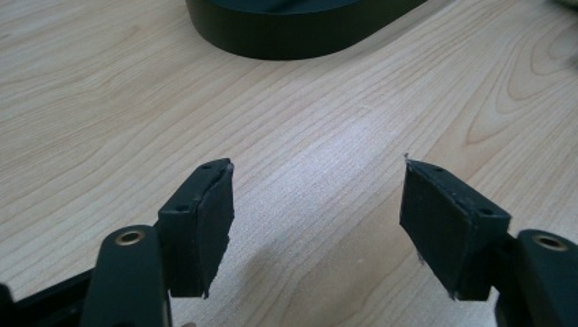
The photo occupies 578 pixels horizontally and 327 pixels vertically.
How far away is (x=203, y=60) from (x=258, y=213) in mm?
116

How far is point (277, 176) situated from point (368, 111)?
64 millimetres

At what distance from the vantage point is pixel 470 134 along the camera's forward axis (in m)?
0.152

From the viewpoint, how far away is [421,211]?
0.088 metres

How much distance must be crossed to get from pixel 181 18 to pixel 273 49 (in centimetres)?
8.9

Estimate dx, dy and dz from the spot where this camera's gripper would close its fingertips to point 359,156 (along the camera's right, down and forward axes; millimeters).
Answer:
(25, -11, 33)

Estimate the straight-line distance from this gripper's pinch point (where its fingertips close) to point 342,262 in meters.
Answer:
0.034

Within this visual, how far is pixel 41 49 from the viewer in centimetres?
20.3

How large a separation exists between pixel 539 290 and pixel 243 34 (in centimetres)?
17.9

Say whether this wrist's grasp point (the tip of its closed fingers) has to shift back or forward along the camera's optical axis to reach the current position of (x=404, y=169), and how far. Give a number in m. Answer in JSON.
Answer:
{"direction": "forward", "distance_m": 0.028}

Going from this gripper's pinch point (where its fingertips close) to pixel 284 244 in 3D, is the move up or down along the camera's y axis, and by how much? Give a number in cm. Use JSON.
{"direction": "down", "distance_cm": 2.6}

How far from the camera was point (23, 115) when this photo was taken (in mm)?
168

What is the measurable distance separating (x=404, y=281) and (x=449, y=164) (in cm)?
6.3

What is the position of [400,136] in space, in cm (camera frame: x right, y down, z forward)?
(5.7, -1.4, 15.2)

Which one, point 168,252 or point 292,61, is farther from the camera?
point 292,61

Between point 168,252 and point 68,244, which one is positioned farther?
point 68,244

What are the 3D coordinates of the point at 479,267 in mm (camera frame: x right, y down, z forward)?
(46, 25, 70)

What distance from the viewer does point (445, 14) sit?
0.214 m

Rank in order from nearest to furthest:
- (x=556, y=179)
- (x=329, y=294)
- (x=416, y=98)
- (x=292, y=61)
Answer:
(x=329, y=294), (x=556, y=179), (x=416, y=98), (x=292, y=61)

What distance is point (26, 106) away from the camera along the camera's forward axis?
0.563 feet

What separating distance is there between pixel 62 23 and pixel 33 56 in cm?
4.0

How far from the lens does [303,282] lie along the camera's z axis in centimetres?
11.4

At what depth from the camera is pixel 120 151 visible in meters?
0.152

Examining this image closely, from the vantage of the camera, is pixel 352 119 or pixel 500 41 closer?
pixel 352 119

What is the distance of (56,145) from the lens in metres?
0.155

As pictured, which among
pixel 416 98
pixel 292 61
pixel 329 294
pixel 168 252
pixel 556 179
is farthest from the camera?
pixel 292 61

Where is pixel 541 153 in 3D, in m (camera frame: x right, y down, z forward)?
(0.124, -0.005, 0.144)
